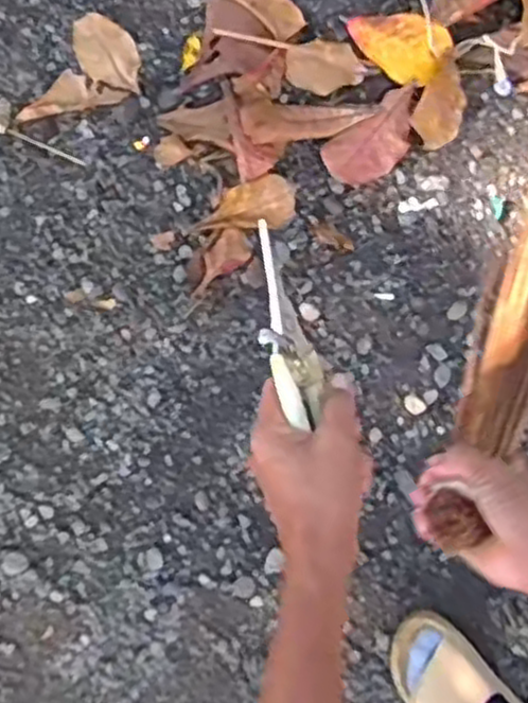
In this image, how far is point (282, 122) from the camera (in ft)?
3.782

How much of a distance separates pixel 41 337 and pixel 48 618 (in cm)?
38.3

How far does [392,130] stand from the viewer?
3.818ft

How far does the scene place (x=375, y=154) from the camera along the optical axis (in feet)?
3.852

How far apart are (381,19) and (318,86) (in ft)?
0.488

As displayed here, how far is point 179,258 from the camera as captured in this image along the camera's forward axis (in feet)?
3.907

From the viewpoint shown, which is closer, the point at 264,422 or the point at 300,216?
the point at 264,422

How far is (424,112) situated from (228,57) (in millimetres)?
316

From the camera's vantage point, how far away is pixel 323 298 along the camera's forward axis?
46.85 inches

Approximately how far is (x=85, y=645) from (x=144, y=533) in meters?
0.161

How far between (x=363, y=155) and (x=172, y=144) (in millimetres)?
295

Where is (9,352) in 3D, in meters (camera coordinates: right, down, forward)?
(-0.375, -0.010, 1.213)

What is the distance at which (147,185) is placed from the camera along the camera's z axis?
119.9 cm

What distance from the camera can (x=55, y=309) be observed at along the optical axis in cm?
120.7

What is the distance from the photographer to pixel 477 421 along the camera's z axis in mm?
636

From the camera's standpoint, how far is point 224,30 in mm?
1172

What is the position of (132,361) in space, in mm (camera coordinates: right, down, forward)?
(-193, 3, 1204)

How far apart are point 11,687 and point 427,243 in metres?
0.845

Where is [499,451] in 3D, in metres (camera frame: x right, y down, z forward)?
(0.178, 0.068, 0.617)

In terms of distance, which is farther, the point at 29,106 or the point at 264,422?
the point at 29,106
